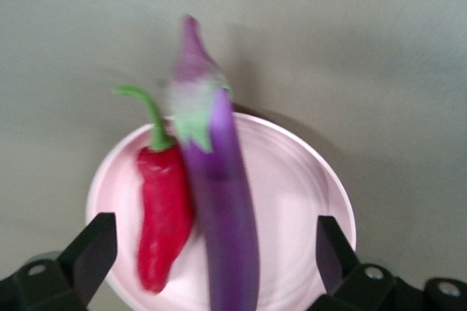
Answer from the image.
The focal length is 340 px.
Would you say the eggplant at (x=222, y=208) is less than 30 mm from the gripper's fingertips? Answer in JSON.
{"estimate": false}
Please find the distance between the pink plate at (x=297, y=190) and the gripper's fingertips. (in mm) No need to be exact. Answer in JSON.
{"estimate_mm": 101}
